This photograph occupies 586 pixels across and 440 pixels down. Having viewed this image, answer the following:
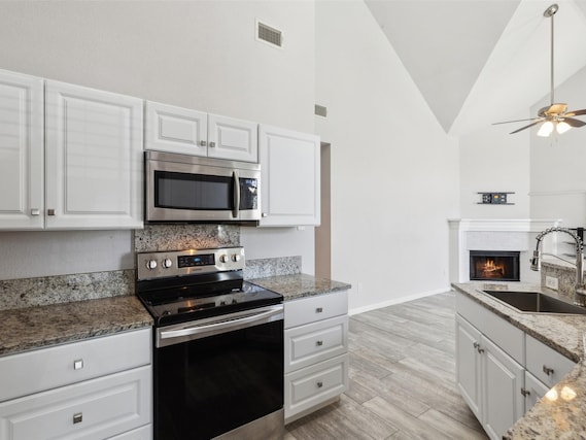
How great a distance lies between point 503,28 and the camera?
3979 mm

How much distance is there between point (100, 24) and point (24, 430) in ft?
7.30

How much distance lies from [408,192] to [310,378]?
12.9ft

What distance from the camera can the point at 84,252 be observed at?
6.23 ft

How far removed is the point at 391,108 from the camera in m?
5.02

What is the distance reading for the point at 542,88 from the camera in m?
5.76

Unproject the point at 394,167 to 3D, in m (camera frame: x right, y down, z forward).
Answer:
(1.62, -0.84, 5.07)

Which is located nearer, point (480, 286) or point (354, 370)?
point (480, 286)

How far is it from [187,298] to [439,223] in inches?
205

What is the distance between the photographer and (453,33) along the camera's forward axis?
430 cm

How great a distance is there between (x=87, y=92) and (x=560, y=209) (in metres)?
7.21

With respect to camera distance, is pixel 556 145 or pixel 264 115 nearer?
pixel 264 115

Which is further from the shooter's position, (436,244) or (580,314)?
(436,244)

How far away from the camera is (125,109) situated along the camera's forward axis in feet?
5.81

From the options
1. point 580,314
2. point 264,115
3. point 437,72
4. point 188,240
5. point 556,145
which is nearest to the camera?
point 580,314

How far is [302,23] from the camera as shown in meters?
2.87

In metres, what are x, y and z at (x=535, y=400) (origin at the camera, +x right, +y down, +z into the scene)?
(1.08, 0.81, 1.45)

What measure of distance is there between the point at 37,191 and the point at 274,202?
1446 mm

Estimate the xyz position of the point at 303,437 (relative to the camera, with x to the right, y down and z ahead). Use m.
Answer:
(0.06, 1.43, 2.05)

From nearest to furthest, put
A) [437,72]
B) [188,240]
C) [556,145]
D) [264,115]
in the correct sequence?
[188,240], [264,115], [437,72], [556,145]

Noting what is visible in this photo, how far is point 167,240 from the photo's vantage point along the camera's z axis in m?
2.17

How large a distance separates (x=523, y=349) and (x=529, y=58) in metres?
4.99

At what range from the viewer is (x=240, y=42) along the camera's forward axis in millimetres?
2528
